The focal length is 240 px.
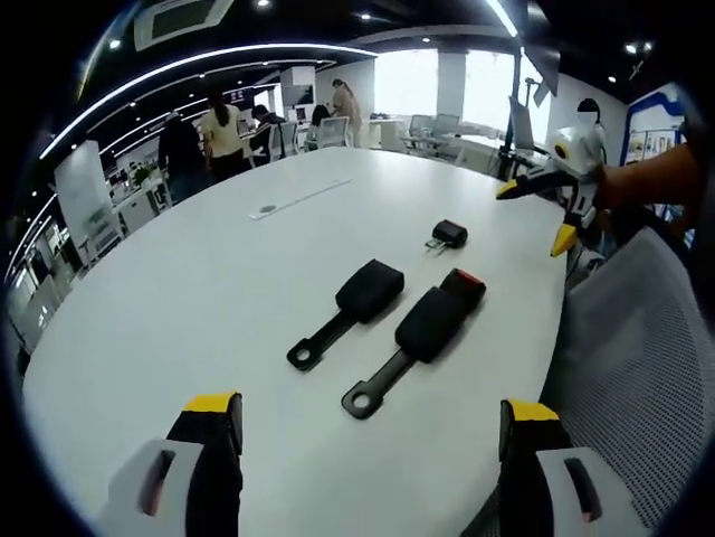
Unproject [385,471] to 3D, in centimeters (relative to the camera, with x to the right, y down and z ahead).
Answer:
(1.5, 15.2, 15.2)

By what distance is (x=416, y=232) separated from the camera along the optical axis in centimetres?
40.6

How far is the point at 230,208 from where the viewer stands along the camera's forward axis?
522 mm

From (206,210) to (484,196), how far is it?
78.0 centimetres

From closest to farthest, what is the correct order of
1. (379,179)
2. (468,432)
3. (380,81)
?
(468,432) < (379,179) < (380,81)

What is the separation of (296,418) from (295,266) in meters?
0.218

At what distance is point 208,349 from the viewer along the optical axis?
23.2 cm

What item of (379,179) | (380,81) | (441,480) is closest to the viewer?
(441,480)

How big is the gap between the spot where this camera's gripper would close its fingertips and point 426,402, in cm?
10.7

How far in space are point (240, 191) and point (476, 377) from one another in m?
0.745

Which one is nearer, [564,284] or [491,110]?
[564,284]

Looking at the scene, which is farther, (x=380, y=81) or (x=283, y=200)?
(x=380, y=81)

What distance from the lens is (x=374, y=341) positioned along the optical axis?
247mm

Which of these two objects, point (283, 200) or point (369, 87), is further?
point (369, 87)

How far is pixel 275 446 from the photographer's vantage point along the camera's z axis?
163 mm

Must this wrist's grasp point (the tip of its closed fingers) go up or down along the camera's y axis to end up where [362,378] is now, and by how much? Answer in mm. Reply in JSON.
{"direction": "down", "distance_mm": 30}

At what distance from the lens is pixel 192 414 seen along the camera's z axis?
0.066 m

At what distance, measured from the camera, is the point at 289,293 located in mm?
300

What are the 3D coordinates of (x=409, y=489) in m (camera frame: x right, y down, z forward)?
(0.034, 0.165, 0.138)

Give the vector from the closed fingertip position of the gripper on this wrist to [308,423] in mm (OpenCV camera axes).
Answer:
(-56, 64, 67)

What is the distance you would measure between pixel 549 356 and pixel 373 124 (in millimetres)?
4198

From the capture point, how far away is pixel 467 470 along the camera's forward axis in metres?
0.145

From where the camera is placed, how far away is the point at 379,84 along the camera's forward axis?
3.510 meters

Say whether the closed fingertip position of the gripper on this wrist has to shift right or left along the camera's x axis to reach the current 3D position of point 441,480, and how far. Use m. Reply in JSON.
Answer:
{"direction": "right", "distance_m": 0.058}

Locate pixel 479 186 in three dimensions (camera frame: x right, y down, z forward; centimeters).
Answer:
(34.5, -30.7, 62.9)

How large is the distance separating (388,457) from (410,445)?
0.021m

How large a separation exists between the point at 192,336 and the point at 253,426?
0.507ft
